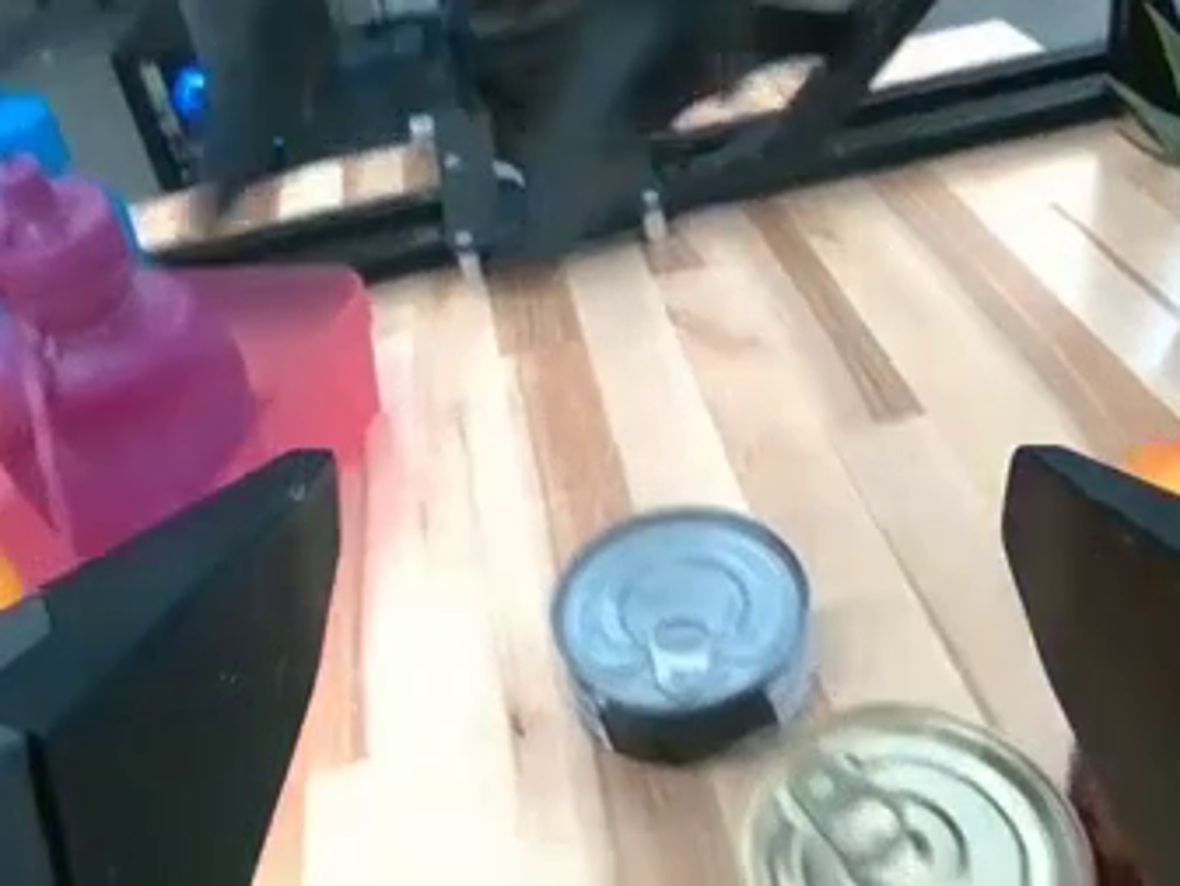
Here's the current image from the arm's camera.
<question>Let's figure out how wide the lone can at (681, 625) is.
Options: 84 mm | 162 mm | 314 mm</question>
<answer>84 mm</answer>
